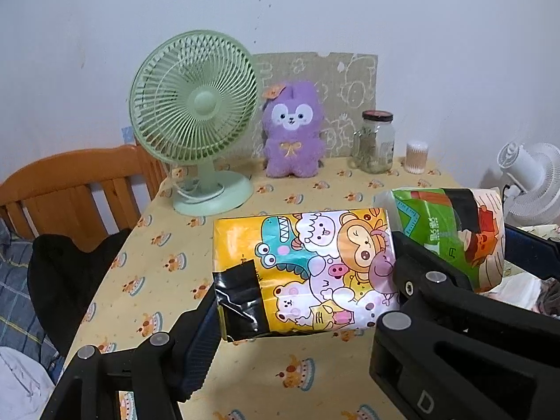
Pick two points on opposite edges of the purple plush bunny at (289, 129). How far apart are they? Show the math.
Physical size ≈ 12.7 cm
Endpoints: (264, 130), (320, 128)
Size in the image = √((320 − 264)² + (130 − 128)²) = 56 px
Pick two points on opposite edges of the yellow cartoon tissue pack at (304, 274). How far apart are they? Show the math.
Physical size ≈ 4.8 cm
Endpoints: (299, 214), (309, 332)
Size in the image = √((309 − 299)² + (332 − 214)²) = 118 px
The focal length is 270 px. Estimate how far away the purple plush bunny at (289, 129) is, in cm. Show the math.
Distance from the camera = focal length × physical size ÷ size in the image = 270 × 12.7 ÷ 56 = 61.2 cm
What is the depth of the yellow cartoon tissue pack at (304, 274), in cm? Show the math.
Distance from the camera = focal length × physical size ÷ size in the image = 270 × 4.8 ÷ 118 = 11.0 cm
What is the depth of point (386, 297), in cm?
10.4
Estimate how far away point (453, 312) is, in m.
0.066
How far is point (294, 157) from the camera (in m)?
0.590
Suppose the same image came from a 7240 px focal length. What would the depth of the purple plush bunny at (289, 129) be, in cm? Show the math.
Distance from the camera = focal length × physical size ÷ size in the image = 7240 × 12.7 ÷ 56 = 1641.9 cm
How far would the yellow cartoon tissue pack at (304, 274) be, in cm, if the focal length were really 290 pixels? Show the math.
Distance from the camera = focal length × physical size ÷ size in the image = 290 × 4.8 ÷ 118 = 11.8 cm
